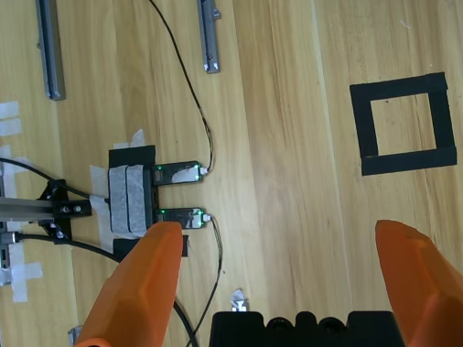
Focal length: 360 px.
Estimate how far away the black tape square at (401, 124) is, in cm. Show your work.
Real size ≈ 10.2 cm
Endpoints: (357, 131), (450, 118)
Size in pixels = √((450 − 357)² + (131 − 118)²) = 94 px
Distance = focal length × real size / size in pixels = 360 × 10.2 / 94 = 39.1 cm
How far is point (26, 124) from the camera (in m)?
0.426
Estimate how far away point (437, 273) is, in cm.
11.1
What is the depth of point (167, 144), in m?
0.412
